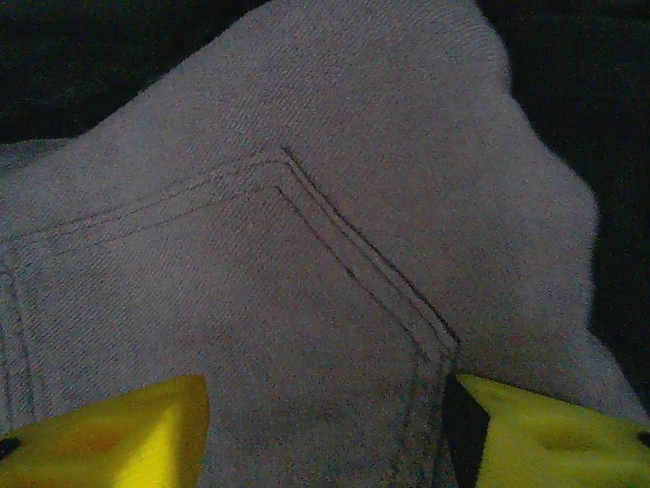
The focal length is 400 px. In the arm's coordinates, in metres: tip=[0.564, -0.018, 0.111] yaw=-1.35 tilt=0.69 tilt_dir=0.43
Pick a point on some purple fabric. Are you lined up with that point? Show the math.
Purple fabric: at (305, 253)
Where the gripper would land, going straight down: (331, 391)
Offset right in the image ≈ -0.006 m
Offset up in the image ≈ 0.034 m
Image right, in the arm's axes = (cos(yaw), sin(yaw)) = (cos(-1.35), sin(-1.35)) = (0.219, -0.976)
Image up, in the arm's axes = (-sin(yaw), cos(yaw)) = (0.976, 0.219)
Move = offset right * image right + offset up * image up = -0.006 * (0.219, -0.976) + 0.034 * (0.976, 0.219) = (0.032, 0.013) m
New position = tip + move = (0.564, -0.018) + (0.032, 0.013) = (0.596, -0.005) m
Distance to move = sqrt(0.032^2 + 0.013^2) = 0.035 m
Lined up (within 0.02 m)? 0.035 >= 0.02, so no
